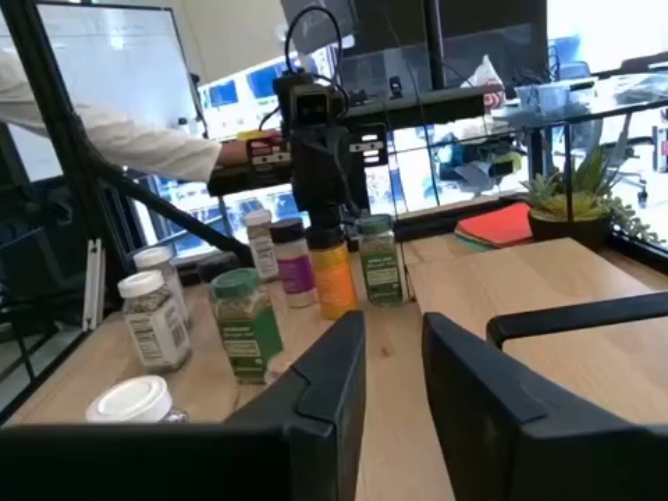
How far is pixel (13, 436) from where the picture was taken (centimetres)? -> around 3.6 centimetres
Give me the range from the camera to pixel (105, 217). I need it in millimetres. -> around 736 millimetres
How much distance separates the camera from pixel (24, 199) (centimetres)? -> around 81.9 centimetres
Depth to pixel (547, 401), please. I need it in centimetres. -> around 6.2 centimetres
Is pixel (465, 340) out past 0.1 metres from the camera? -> nope
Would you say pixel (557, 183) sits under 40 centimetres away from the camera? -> nope
